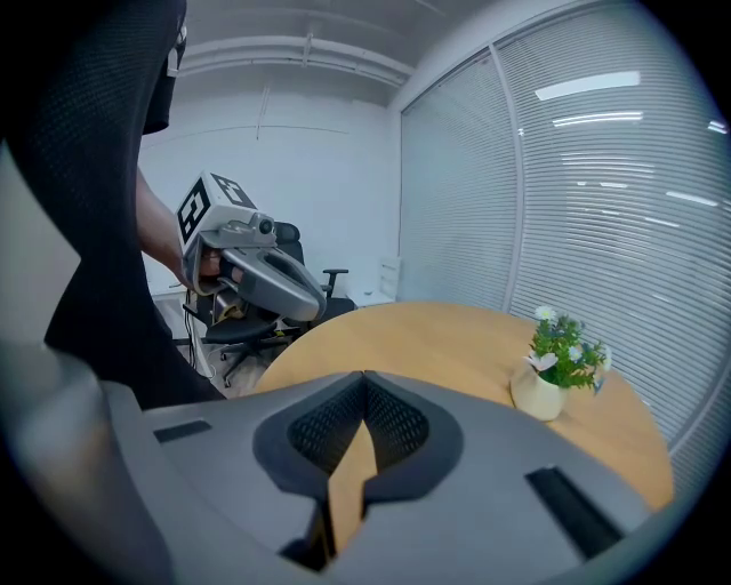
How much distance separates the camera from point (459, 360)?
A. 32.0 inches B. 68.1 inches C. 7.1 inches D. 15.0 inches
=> D. 15.0 inches
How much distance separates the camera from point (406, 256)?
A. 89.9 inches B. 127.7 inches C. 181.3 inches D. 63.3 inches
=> D. 63.3 inches
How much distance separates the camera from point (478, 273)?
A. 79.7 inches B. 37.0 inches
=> B. 37.0 inches
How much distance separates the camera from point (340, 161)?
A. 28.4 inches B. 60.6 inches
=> B. 60.6 inches
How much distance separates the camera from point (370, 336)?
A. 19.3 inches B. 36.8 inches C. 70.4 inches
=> A. 19.3 inches
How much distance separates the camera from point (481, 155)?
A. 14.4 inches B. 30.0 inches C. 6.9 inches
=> B. 30.0 inches
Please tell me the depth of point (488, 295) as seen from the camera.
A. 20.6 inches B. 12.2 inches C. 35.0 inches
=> C. 35.0 inches
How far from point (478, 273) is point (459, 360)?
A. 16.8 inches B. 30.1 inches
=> B. 30.1 inches
